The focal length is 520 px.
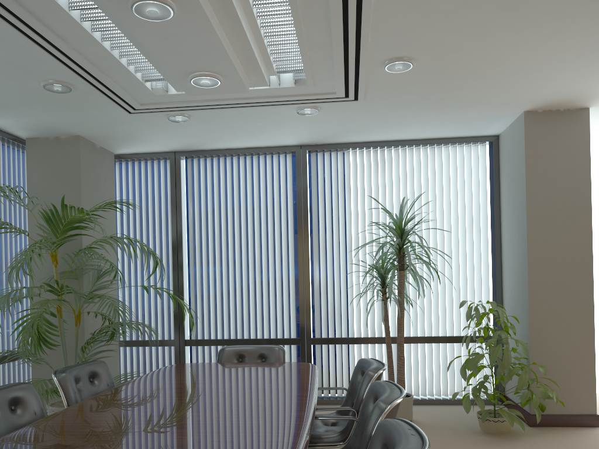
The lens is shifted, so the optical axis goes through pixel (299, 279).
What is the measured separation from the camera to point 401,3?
295cm

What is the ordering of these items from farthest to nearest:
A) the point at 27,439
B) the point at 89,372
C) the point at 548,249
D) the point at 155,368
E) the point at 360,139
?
the point at 155,368, the point at 360,139, the point at 548,249, the point at 89,372, the point at 27,439

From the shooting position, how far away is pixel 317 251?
6100mm

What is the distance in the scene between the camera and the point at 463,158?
19.5ft

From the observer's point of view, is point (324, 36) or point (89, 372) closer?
point (324, 36)

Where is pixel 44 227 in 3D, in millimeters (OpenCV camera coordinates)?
(-2320, -476, 4699)

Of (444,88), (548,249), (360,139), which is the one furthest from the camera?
(360,139)

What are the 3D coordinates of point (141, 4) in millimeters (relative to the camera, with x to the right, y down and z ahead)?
(-765, -1335, 2503)

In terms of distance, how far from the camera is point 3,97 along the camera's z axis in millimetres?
4282

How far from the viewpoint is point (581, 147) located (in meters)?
4.92

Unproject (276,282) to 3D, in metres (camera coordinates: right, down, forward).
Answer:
(-0.28, 0.03, 6.20)

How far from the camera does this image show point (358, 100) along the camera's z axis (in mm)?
4505

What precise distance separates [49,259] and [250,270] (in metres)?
2.19

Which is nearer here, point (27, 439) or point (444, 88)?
point (27, 439)

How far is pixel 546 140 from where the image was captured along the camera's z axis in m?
4.95

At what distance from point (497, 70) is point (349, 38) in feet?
4.41

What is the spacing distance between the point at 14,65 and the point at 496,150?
4.76 m

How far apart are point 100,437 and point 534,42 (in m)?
3.62

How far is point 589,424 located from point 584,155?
257 centimetres

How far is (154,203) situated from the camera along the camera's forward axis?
6.37 m

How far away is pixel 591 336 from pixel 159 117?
15.1 feet

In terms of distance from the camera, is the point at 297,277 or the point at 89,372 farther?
the point at 297,277

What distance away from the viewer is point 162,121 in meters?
5.01
